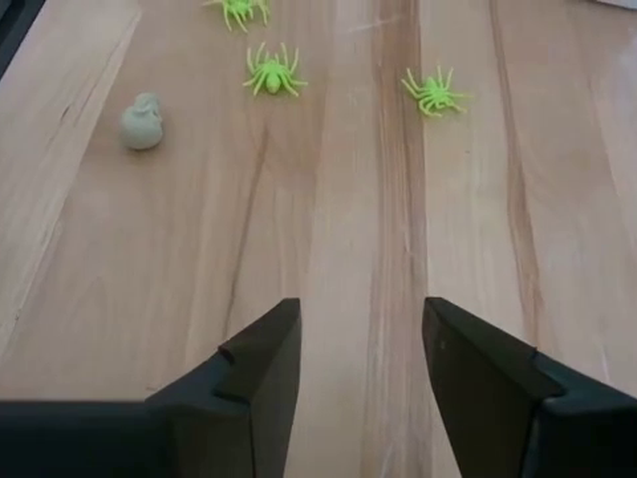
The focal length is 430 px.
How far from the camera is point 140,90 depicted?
7.46 inches

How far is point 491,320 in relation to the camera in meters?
0.172

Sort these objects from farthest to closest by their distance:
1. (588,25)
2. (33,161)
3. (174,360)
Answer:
(588,25), (33,161), (174,360)

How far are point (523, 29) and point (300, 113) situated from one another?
149 mm

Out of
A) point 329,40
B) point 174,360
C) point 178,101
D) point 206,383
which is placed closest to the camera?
point 206,383

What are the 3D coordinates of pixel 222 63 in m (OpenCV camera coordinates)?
(-0.045, -0.083, 0.203)

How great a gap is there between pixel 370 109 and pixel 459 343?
0.482 ft

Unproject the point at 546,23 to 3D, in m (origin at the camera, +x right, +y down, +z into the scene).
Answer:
(0.133, -0.126, 0.253)

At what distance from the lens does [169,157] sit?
0.177 meters

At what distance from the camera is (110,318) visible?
14.8 centimetres

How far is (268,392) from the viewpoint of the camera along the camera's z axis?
0.228 ft

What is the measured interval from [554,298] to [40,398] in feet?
0.635

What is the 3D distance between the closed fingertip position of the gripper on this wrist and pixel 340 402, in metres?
0.056

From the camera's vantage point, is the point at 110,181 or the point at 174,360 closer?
the point at 174,360

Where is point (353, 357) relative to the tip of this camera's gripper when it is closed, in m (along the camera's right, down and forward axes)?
(0.003, 0.024, 0.048)

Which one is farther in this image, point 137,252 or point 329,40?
point 329,40

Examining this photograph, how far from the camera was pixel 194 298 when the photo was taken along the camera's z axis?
0.512 ft

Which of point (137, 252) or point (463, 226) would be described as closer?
point (137, 252)

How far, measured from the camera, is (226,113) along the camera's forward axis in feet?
0.627

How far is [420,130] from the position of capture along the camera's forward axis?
0.203 metres

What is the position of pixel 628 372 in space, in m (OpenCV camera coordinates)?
(0.122, 0.053, 0.169)

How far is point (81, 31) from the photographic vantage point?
20.0cm

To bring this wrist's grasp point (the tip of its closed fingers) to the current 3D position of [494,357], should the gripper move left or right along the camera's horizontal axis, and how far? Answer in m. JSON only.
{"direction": "right", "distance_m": 0.020}

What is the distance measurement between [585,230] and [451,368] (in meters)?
0.146

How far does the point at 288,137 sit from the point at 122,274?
8.8 cm

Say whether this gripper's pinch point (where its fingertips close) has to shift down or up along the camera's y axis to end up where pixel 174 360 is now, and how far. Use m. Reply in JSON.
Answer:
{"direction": "down", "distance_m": 0.022}

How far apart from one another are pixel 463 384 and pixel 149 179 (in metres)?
0.140
